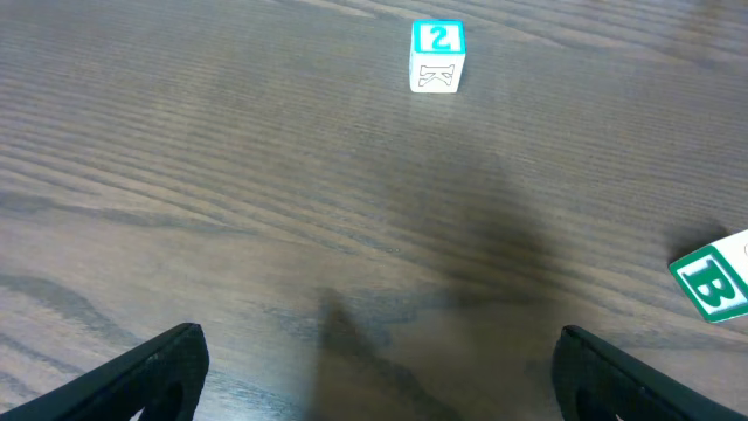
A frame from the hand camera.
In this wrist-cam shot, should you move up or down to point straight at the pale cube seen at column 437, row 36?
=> up
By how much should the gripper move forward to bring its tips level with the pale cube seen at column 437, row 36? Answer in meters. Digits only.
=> 0.169
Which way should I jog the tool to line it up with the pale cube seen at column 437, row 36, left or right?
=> right
